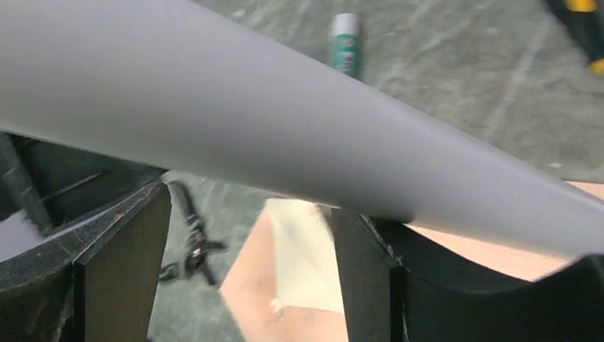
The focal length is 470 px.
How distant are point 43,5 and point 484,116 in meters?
0.318

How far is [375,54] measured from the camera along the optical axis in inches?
16.44

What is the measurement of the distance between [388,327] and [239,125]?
4.3 cm

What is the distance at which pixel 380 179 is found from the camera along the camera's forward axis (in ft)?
0.332

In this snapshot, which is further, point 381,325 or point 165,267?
point 165,267

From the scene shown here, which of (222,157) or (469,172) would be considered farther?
(469,172)

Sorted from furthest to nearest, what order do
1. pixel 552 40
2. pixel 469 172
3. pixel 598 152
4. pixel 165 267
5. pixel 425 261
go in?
pixel 165 267
pixel 552 40
pixel 598 152
pixel 469 172
pixel 425 261

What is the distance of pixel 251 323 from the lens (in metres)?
0.471

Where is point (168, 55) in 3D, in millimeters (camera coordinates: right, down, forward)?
(-21, -18, 72)

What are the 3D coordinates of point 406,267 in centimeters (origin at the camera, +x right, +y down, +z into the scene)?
(1.7, 1.6, 8.2)

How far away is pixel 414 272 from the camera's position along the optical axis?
7.8cm

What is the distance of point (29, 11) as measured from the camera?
0.199ft

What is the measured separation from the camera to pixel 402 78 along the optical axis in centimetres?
39.2

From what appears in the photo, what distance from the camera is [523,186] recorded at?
12.6 cm

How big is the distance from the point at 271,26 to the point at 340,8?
11.0 centimetres

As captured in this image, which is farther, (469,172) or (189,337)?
(189,337)

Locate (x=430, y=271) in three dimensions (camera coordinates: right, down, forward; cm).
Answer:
(2.1, 1.6, 8.0)

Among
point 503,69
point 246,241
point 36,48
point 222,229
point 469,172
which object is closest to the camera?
point 36,48

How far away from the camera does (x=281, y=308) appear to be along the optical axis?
0.444m

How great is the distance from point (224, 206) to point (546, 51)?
36.0cm

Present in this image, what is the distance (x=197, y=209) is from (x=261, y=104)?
0.520 metres

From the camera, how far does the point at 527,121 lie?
0.313 meters

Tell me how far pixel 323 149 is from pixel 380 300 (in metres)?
0.029
